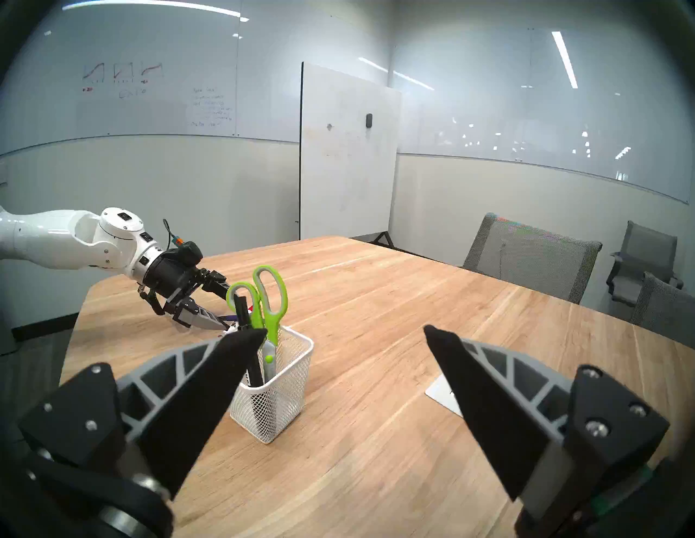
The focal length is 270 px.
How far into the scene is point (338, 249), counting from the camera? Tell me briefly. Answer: Roughly 1.02 m from the viewpoint.
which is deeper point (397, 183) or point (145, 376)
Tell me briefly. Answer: The more distant is point (397, 183).
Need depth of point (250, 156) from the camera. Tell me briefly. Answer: Roughly 2.05 m from the viewpoint.
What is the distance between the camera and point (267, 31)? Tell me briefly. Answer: Somewhere near 1.79 m.
